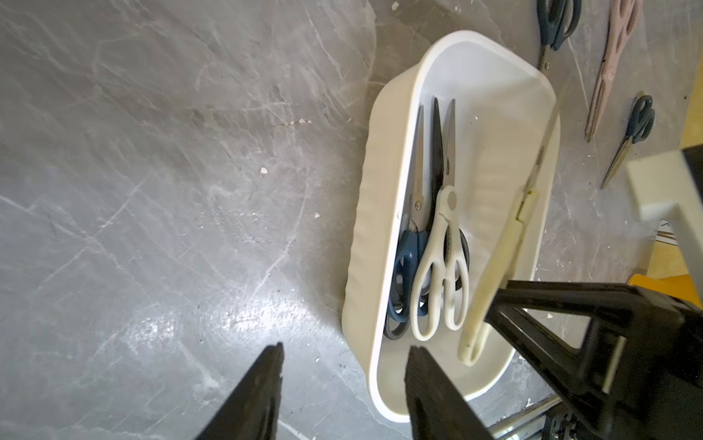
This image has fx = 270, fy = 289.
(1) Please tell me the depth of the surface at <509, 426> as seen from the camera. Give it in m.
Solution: 0.407 m
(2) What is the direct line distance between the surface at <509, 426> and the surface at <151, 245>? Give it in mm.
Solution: 501 mm
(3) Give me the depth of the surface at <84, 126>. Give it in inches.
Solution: 5.1 in
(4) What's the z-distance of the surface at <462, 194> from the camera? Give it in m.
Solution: 0.276 m
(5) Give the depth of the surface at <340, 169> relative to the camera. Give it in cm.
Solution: 20.5 cm
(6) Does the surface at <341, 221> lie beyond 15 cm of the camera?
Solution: yes
